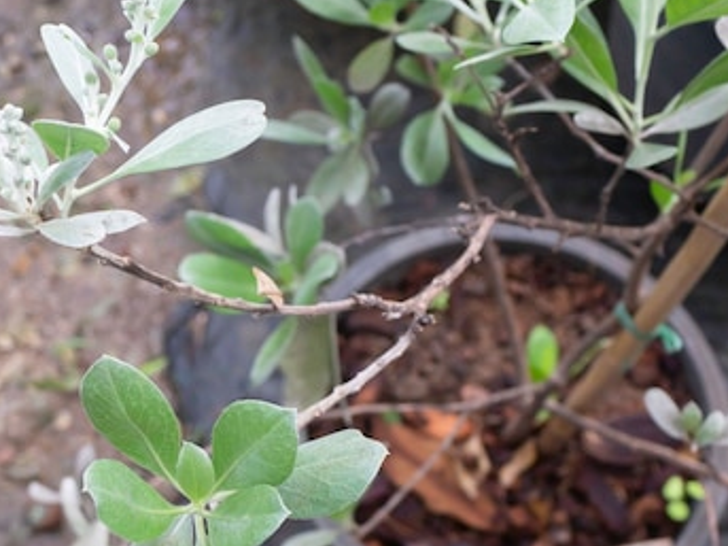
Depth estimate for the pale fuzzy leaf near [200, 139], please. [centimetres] ~90.8 cm
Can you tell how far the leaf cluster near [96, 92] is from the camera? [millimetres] ~918 mm
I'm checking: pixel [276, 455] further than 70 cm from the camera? yes
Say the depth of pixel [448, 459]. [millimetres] ~1652 mm
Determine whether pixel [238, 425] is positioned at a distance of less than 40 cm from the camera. no
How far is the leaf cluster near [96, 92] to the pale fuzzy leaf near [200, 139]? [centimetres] ~5.3 cm
